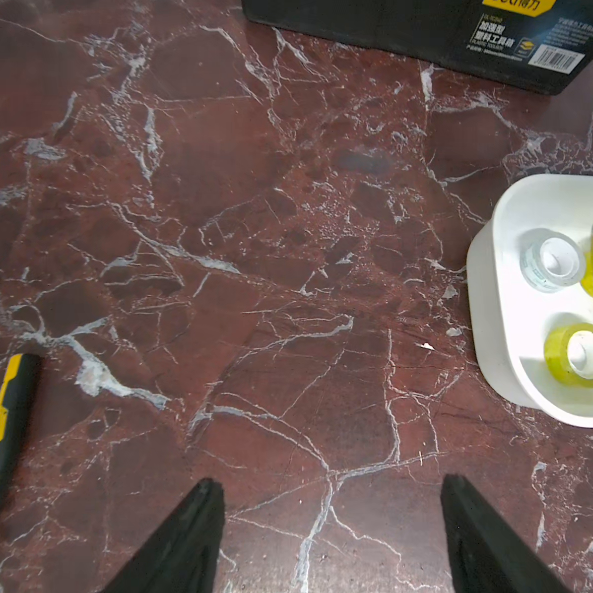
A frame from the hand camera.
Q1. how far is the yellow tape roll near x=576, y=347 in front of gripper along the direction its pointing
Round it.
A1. 17 centimetres

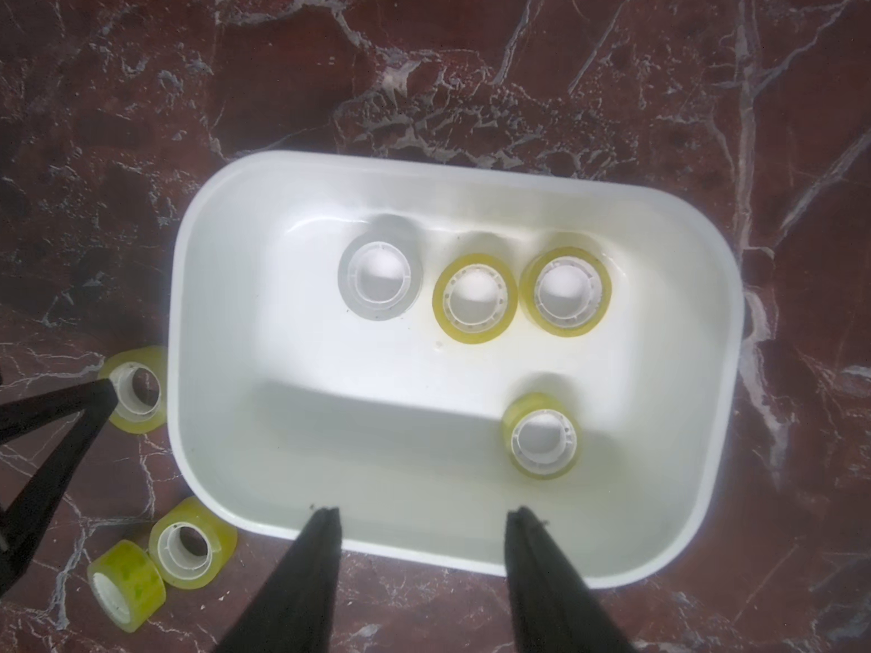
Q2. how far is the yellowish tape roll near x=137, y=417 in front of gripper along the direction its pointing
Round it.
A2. 12 centimetres

